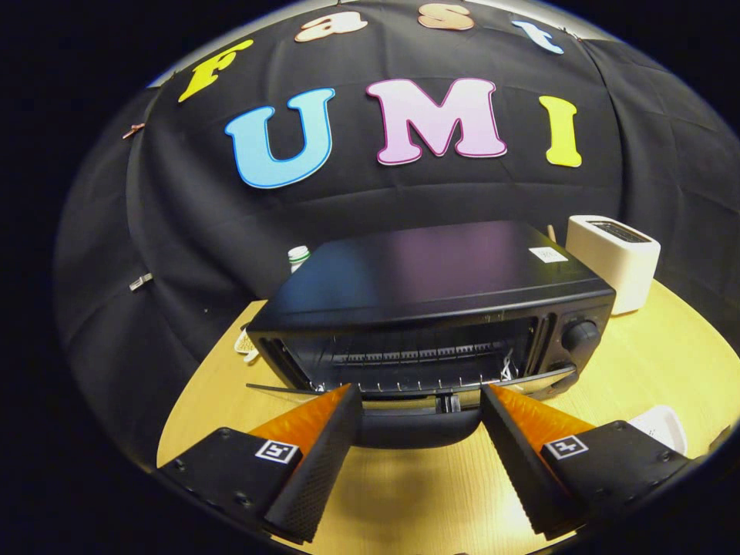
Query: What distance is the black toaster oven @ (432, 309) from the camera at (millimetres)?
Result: 176 mm
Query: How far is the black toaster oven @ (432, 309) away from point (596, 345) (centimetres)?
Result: 16.2 cm
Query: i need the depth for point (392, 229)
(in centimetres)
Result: 69.0 cm
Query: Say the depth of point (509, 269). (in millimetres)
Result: 203 mm
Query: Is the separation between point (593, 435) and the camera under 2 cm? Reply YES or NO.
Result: NO
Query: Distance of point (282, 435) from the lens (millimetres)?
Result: 87 mm
